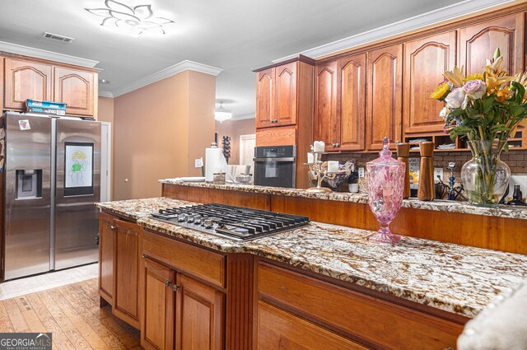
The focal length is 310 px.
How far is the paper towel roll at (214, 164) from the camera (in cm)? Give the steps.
Edge pixels: (211, 147), (211, 182)
Real span ≈ 29.0 cm
Span in the image = 182 - 147 = 35 px
Depth = focal length · real span / span in the image = 310 · 29.0 / 35 = 256.9 cm
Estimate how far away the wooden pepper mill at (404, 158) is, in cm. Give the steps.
Edge pixels: (403, 142), (403, 198)
Real span ≈ 25.8 cm
Span in the image = 198 - 142 = 56 px
Depth = focal length · real span / span in the image = 310 · 25.8 / 56 = 142.8 cm
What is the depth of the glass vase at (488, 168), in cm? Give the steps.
Edge pixels: (486, 140), (486, 205)
Real span ≈ 26.3 cm
Span in the image = 205 - 140 = 65 px
Depth = focal length · real span / span in the image = 310 · 26.3 / 65 = 125.4 cm
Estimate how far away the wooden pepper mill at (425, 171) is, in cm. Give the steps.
Edge pixels: (426, 141), (425, 201)
Real span ≈ 27.5 cm
Span in the image = √((426 - 425)² + (201 - 141)²) = 60 px
Depth = focal length · real span / span in the image = 310 · 27.5 / 60 = 142.1 cm
